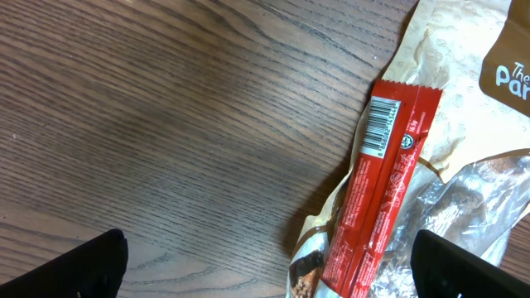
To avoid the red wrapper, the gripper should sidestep left.
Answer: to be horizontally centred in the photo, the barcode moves left.
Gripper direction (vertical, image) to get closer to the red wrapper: up.
